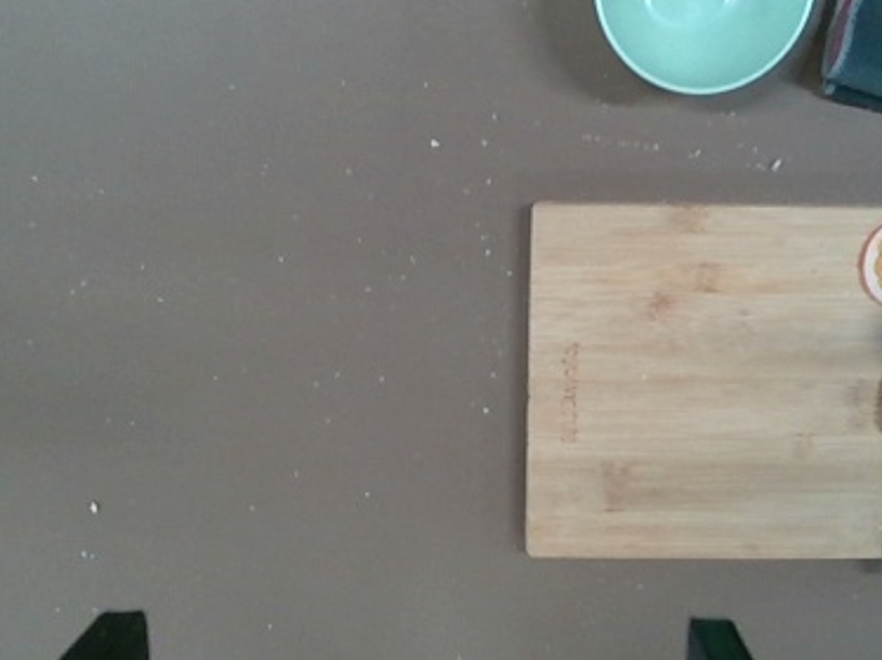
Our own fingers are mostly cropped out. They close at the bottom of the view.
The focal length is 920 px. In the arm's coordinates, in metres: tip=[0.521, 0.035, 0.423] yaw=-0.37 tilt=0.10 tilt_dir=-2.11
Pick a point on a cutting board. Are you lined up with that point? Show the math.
Cutting board: pixel (713, 345)
Where the gripper would land: (473, 259)
Error right in the image: about 0.151 m
Error up in the image: about -0.054 m
Image right, in the arm's axes = (cos(yaw), sin(yaw)) = (cos(-0.37), sin(-0.37)) = (0.932, -0.362)
Image up, in the arm's axes = (-sin(yaw), cos(yaw)) = (0.362, 0.932)
Move = error right * image right + error up * image up = 0.151 * (0.932, -0.362) + (-0.054) * (0.362, 0.932) = (0.121, -0.105) m
New position = tip + move = (0.521, 0.035) + (0.121, -0.105) = (0.642, -0.070) m
Length of the move = sqrt(0.121^2 + (-0.105)^2) = 0.160 m
Lined up (within 0.02 m)? 0.160 >= 0.02, so no
